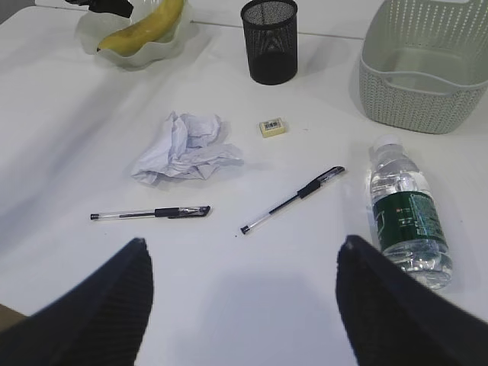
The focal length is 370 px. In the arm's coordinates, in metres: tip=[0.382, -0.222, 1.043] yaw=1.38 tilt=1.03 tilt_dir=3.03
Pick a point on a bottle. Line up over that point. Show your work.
Bottle: pixel (410, 235)
Going straight down, the gripper lands at: (278, 360)
Offset right in the picture ≈ 0.131 m
Offset up in the picture ≈ 0.092 m
Picture right, in the arm's axes = (cos(yaw), sin(yaw)) = (cos(1.38), sin(1.38)) = (0.190, 0.982)
Picture up, in the arm's axes = (-sin(yaw), cos(yaw)) = (-0.982, 0.190)
Move = offset right × picture right + offset up × picture up = 0.131 × (0.190, 0.982) + 0.092 × (-0.982, 0.190) = (-0.065, 0.146) m
New position = tip + move = (0.382, -0.222) + (-0.065, 0.146) = (0.317, -0.076) m
Length of the move = √((-0.065)² + 0.146²) = 0.160 m
Lined up before moving (within 0.02 m)? 0.160 ≥ 0.02, so no
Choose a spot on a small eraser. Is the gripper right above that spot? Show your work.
Small eraser: pixel (271, 127)
Going straight down, the gripper lands at: (278, 360)
Offset right in the picture ≈ 0.012 m
Offset up in the picture ≈ 0.295 m
Picture right, in the arm's axes = (cos(yaw), sin(yaw)) = (cos(1.38), sin(1.38)) = (0.190, 0.982)
Picture up, in the arm's axes = (-sin(yaw), cos(yaw)) = (-0.982, 0.190)
Move = offset right × picture right + offset up × picture up = 0.012 × (0.190, 0.982) + 0.295 × (-0.982, 0.190) = (-0.287, 0.068) m
New position = tip + move = (0.382, -0.222) + (-0.287, 0.068) = (0.095, -0.154) m
Length of the move = √((-0.287)² + 0.068²) = 0.295 m
Lined up (within 0.02 m)? 0.295 ≥ 0.02, so no
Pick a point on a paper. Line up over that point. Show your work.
Paper: pixel (187, 152)
Going straight down, the gripper lands at: (278, 360)
Offset right in the picture ≈ -0.096 m
Offset up in the picture ≈ 0.231 m
Picture right, in the arm's axes = (cos(yaw), sin(yaw)) = (cos(1.38), sin(1.38)) = (0.190, 0.982)
Picture up, in the arm's axes = (-sin(yaw), cos(yaw)) = (-0.982, 0.190)
Move = offset right × picture right + offset up × picture up = -0.096 × (0.190, 0.982) + 0.231 × (-0.982, 0.190) = (-0.245, -0.050) m
New position = tip + move = (0.382, -0.222) + (-0.245, -0.050) = (0.137, -0.272) m
Length of the move = √((-0.245)² + (-0.050)²) = 0.250 m
Lined up before moving (within 0.02 m)? 0.250 ≥ 0.02, so no
